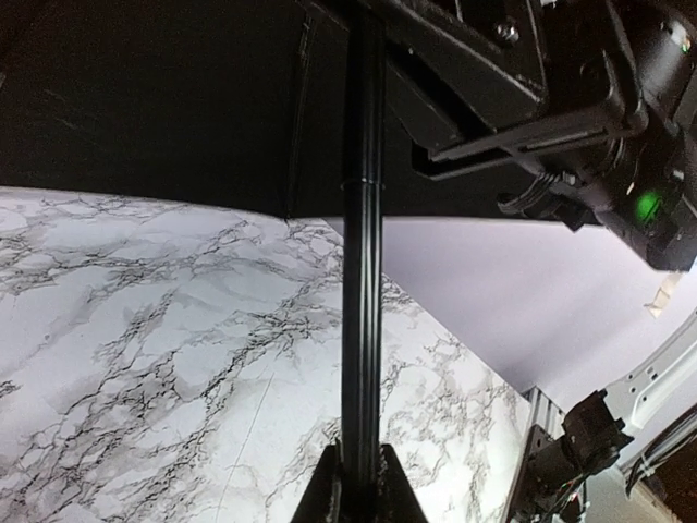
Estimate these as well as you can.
[request] Which is closer: the spot at column 212, row 251, the spot at column 355, row 182?
[reply] Pretty sure it's the spot at column 355, row 182.
[request] Judge whether the spot at column 234, row 495 lies more than 400 mm away from the camera.
[reply] no
[request] Judging from the image, how far is the spot at column 370, row 313 from the spot at column 673, row 202? A rough figure will do.
[reply] About 189 mm.
[request] The spot at column 234, row 495 and the spot at column 212, row 251: distance? A rough figure will do.
[reply] I get 308 mm.
[request] What is the distance between the camera and the spot at column 514, row 93? A rough figure will do.
[reply] I'd say 84 mm.
[request] Can you tell me whether the spot at column 673, row 202 or the spot at column 405, row 13 is closer to the camera?
[reply] That would be the spot at column 405, row 13.
